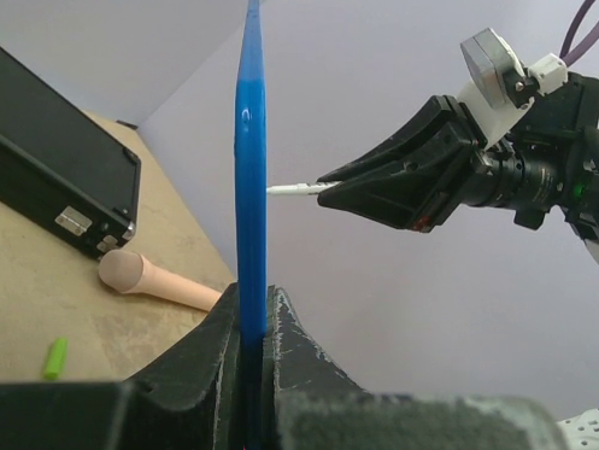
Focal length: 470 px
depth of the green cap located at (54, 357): 394 mm
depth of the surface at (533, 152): 408 mm
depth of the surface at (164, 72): 909 mm
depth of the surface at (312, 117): 883 mm
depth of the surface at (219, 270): 822 mm
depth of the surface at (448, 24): 821 mm
